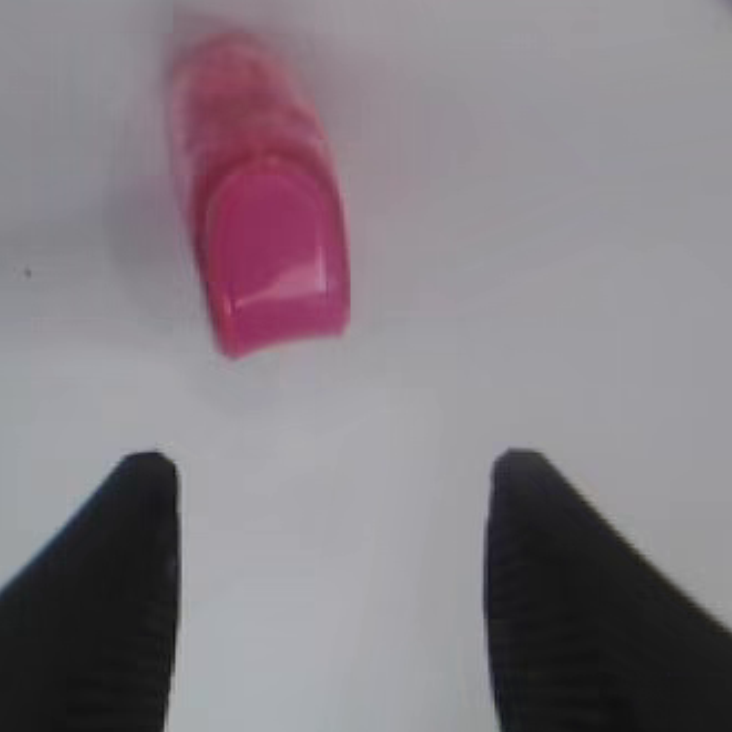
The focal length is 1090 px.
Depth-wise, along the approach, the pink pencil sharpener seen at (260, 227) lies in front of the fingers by 0.8 in.
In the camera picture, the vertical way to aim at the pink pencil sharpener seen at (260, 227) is up.
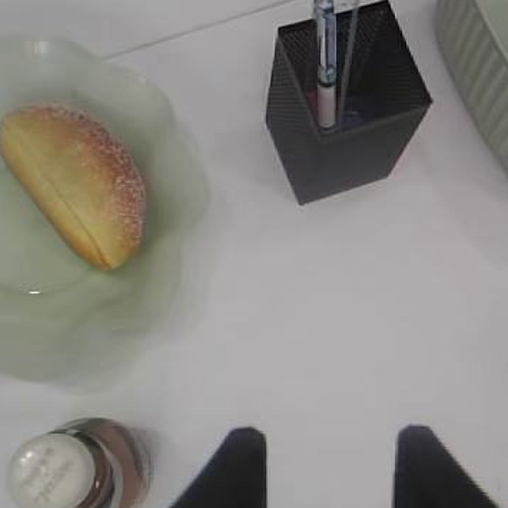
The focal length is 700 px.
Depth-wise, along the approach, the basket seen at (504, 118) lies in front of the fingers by 15.1 in.
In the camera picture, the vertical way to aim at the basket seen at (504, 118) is up.
